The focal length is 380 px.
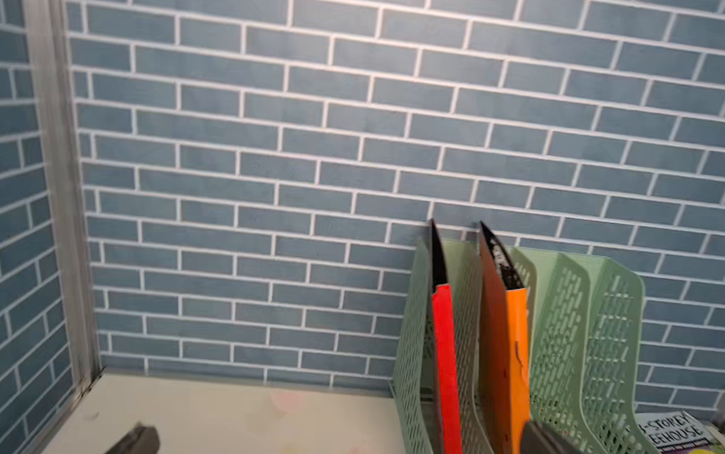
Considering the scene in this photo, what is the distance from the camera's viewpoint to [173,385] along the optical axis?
2.052 feet

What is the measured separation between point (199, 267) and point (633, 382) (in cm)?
68.9

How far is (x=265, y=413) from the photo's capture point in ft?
1.977

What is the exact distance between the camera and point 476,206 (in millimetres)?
618

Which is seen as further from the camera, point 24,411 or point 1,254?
point 24,411

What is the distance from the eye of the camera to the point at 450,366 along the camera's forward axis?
0.426 metres

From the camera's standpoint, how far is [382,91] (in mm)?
549

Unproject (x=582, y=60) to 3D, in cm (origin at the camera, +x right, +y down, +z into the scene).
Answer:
(31.4, -22.4, 55.6)

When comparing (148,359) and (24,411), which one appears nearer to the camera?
(24,411)

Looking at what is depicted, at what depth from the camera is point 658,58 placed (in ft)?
1.845

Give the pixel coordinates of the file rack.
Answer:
(586, 322)

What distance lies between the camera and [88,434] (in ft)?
1.703

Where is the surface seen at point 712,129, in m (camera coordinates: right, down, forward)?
(0.529, -0.141, 0.602)

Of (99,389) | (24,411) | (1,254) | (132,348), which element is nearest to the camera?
(1,254)

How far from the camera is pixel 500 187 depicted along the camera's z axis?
610 millimetres

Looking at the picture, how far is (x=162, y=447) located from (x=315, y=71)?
542mm

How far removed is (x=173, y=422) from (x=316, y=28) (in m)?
0.582

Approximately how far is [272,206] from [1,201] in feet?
1.133
